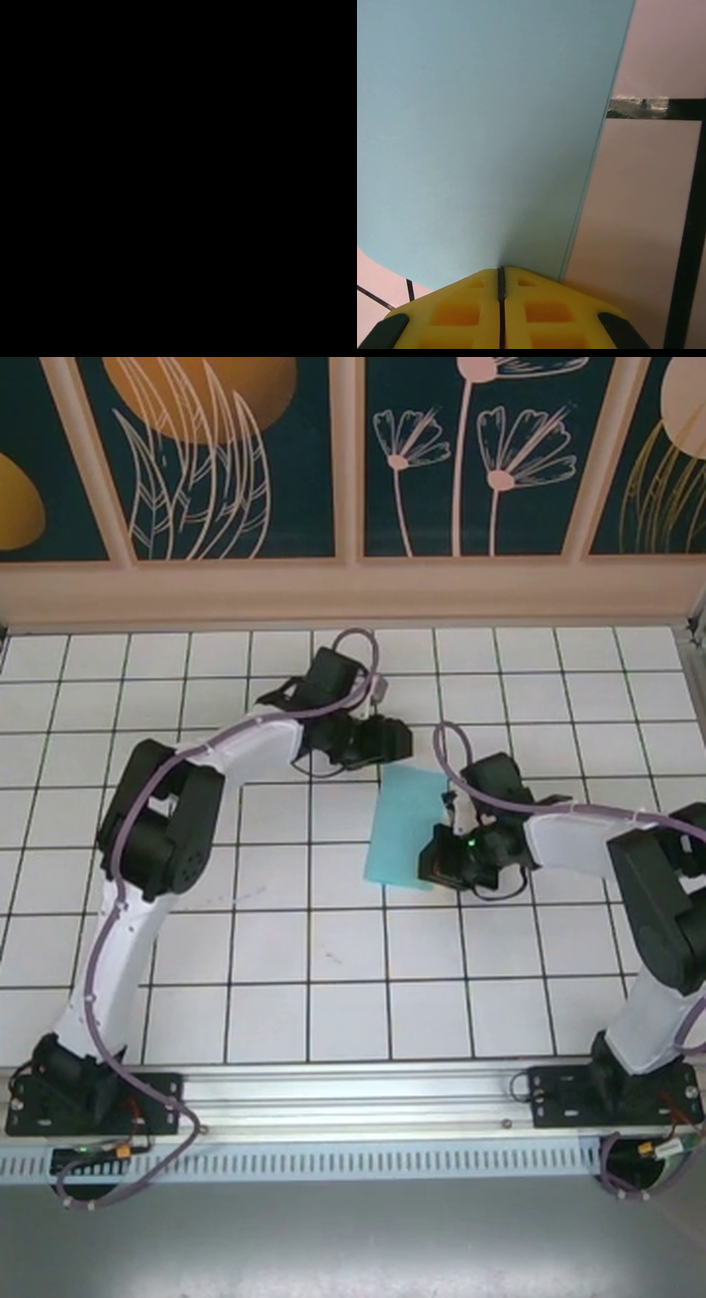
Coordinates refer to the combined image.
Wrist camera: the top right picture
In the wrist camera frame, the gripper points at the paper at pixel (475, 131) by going up.
